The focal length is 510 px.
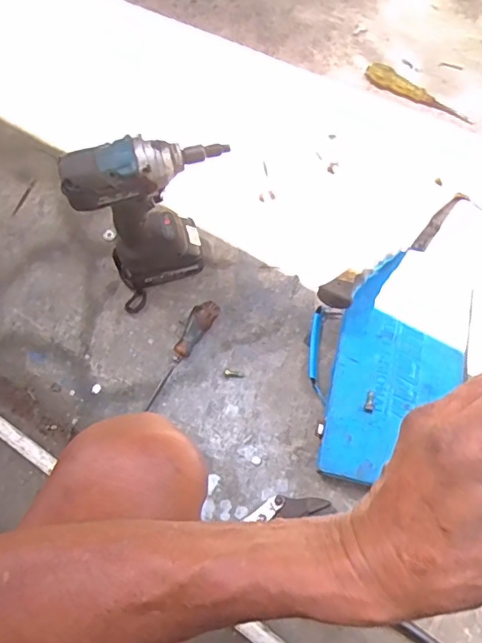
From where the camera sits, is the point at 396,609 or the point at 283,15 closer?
the point at 396,609

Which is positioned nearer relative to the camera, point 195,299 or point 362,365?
point 362,365

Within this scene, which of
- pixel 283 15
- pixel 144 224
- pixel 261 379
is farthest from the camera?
pixel 283 15

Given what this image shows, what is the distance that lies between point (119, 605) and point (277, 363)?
17.67 inches

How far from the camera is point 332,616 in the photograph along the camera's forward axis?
0.24 meters

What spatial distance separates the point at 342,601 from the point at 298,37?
888mm

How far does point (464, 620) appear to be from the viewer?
0.58m

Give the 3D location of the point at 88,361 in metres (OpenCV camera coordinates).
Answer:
(-0.208, 0.054, 0.693)

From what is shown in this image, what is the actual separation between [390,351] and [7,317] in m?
0.52

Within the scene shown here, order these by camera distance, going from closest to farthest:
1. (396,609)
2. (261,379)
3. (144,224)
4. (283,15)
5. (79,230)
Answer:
1. (396,609)
2. (144,224)
3. (261,379)
4. (79,230)
5. (283,15)

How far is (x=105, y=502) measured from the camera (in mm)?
327

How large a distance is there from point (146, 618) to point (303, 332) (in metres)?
0.48

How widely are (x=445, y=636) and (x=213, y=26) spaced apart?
948 millimetres

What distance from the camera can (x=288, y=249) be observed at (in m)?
0.76

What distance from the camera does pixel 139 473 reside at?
0.34 metres

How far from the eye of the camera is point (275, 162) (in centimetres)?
76.3

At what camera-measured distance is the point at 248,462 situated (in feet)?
2.11

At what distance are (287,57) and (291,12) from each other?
0.11m

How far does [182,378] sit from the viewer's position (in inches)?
26.83

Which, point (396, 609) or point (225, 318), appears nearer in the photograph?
point (396, 609)

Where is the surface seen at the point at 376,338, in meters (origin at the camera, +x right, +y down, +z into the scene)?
(0.169, 0.021, 0.642)

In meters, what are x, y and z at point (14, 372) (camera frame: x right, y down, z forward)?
(-0.306, 0.068, 0.687)

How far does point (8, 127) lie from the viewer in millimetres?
804
